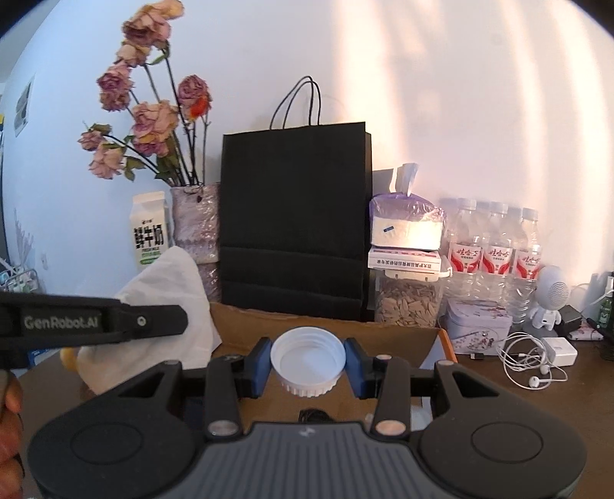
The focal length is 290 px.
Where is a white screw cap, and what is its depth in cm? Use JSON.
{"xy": [308, 359], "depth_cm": 13.0}
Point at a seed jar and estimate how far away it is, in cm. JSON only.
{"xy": [407, 303], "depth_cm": 40.7}
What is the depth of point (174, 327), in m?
0.169
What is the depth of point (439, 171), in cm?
44.3
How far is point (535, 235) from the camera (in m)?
0.383
